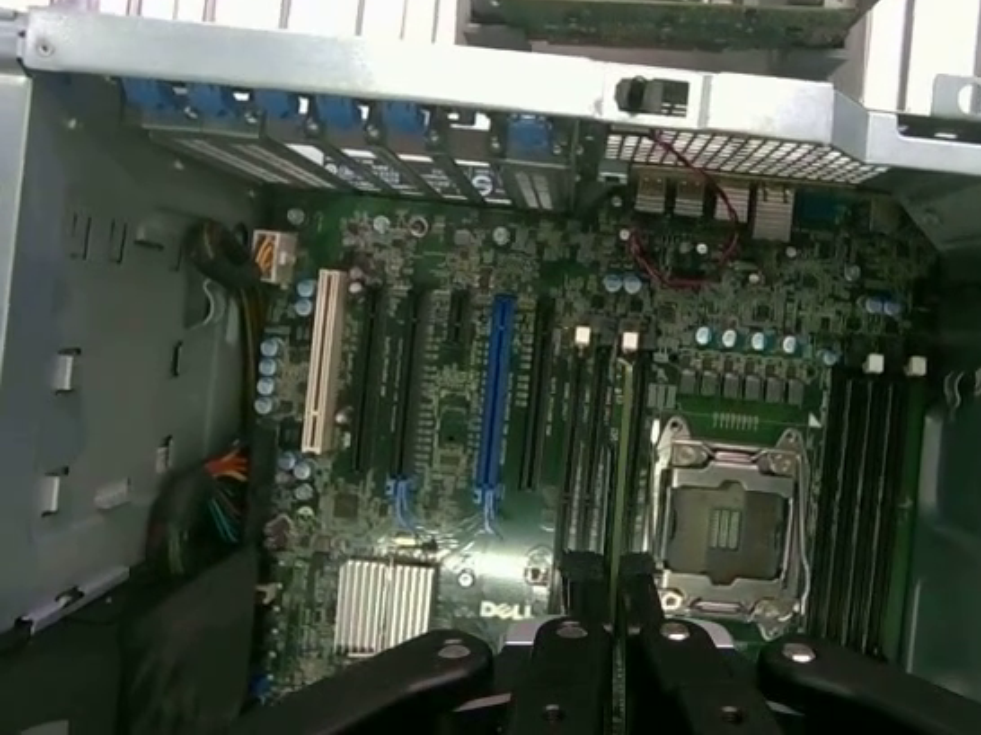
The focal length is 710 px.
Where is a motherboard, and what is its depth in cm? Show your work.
Location: (496, 392)
Endpoints: (275, 443), (890, 441)
Size in the image = √((890 - 275)² + (443 - 441)²) = 615 px
Actual size ≈ 29.4 cm
Distance = focal length · actual size / size in the image = 710 · 29.4 / 615 = 33.9 cm
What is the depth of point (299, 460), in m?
0.336
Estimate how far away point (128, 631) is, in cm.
22.8
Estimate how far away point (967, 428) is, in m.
0.310
